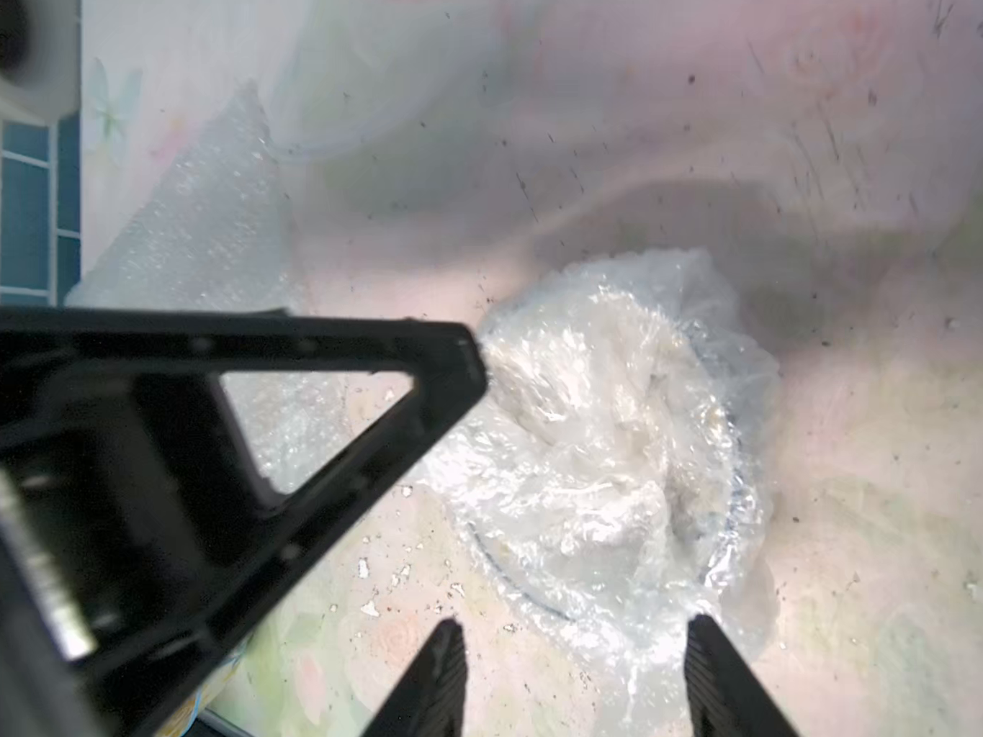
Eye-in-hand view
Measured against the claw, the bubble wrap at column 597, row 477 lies right.
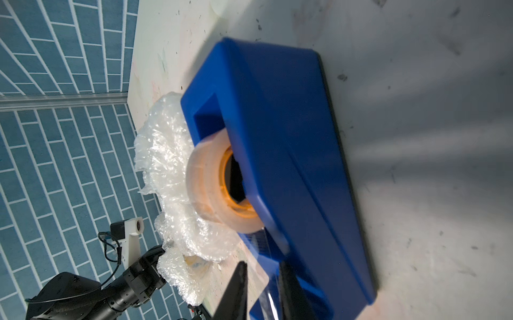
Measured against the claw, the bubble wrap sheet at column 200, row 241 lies left.
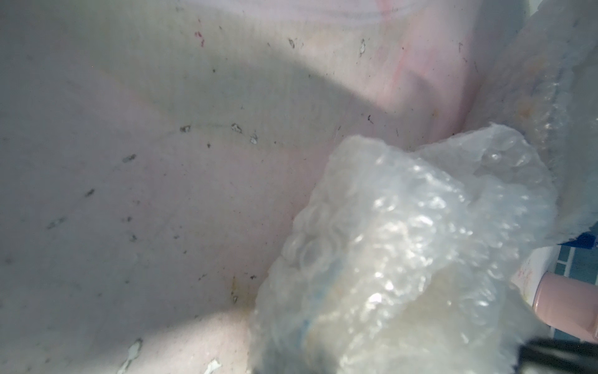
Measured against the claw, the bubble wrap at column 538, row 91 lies right.
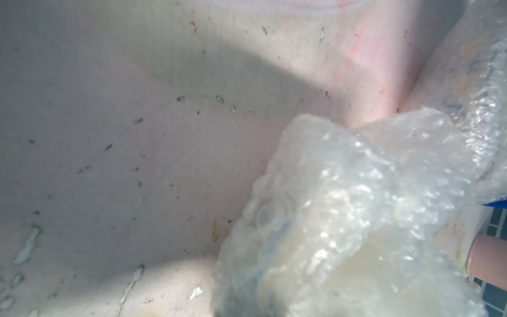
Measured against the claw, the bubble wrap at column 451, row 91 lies right.
